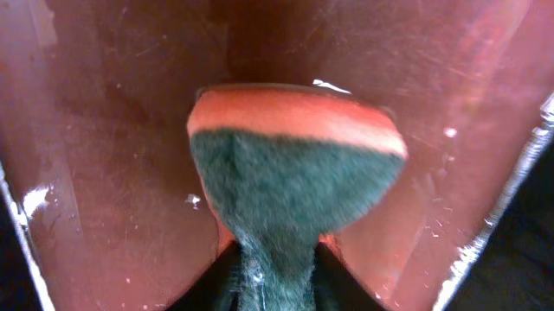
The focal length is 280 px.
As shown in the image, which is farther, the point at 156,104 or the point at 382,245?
the point at 382,245

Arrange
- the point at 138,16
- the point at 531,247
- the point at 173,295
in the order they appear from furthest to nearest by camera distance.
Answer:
1. the point at 173,295
2. the point at 531,247
3. the point at 138,16

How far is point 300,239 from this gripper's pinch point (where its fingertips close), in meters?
0.02

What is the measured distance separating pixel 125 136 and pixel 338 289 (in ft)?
0.25

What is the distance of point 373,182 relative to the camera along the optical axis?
0.238 feet

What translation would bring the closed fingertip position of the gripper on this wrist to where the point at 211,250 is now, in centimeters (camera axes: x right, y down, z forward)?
(-2.5, 0.4, 1.5)

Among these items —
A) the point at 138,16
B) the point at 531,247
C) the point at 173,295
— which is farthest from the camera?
the point at 173,295

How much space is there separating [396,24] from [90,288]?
0.15m

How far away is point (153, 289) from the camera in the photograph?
120 mm

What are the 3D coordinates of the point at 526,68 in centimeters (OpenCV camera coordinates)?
(7.2, -2.5, 8.0)

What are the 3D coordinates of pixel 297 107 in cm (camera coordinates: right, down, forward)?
(0.5, -1.2, 7.2)

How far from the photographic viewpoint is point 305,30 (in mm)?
75

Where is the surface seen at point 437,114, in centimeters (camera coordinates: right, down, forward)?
(4.9, -1.3, 8.6)

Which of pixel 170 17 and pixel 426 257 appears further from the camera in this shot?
pixel 426 257

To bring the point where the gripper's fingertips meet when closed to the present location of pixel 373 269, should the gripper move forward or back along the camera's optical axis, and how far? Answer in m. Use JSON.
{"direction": "forward", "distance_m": 0.021}

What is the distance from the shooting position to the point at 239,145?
68 millimetres

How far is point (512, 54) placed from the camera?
3.08 inches

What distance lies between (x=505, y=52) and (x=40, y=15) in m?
0.13

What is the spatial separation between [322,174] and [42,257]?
11.7 centimetres

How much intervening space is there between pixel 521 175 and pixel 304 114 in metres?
0.08

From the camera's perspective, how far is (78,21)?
0.240 ft

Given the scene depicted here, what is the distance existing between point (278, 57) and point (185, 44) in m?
0.03

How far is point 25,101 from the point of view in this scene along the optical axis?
8.2 centimetres

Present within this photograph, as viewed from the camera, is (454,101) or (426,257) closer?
(454,101)

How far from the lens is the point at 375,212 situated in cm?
10.3

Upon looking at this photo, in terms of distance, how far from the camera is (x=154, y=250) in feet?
0.36

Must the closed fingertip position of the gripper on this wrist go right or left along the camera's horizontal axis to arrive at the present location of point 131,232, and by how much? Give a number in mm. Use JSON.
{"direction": "left", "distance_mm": 55}
